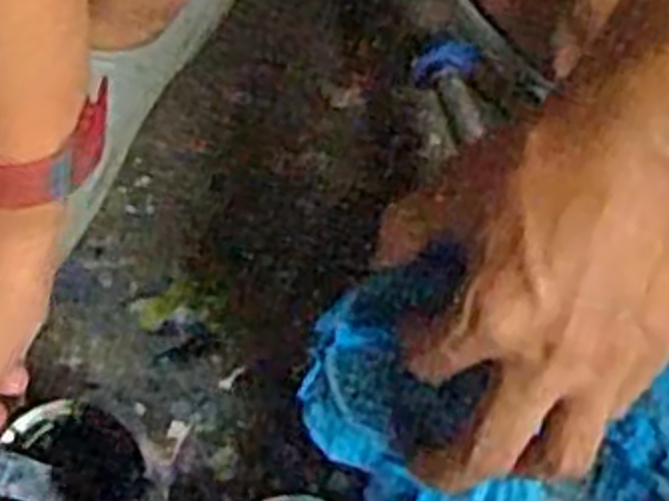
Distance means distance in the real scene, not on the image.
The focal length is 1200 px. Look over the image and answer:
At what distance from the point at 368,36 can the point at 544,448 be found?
0.306 m

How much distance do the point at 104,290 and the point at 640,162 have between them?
32.7 cm

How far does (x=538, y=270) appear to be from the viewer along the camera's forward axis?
0.442 meters

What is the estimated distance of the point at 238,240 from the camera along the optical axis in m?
0.676

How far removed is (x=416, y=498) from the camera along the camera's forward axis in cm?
52.2

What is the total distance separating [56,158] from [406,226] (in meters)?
0.157

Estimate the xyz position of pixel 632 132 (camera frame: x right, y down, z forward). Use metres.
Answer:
(0.102, -0.041, 0.425)

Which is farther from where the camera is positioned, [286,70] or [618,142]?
[286,70]

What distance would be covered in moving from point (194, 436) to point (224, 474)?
0.025 m

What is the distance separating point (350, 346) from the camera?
51.8 centimetres

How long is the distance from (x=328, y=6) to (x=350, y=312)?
243 mm

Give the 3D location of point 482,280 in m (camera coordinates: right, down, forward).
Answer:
(0.053, 0.010, 0.449)

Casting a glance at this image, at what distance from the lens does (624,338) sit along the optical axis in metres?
0.449

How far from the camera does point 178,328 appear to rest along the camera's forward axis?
65.9 cm

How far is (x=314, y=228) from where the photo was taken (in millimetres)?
682

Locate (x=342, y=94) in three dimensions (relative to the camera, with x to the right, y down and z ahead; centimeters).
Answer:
(0.5, -9.0, 69.3)

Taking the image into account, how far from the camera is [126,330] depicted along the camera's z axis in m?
0.654

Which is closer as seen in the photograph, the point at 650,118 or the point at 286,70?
the point at 650,118

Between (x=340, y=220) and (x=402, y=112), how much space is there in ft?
0.239

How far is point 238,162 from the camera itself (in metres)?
0.683
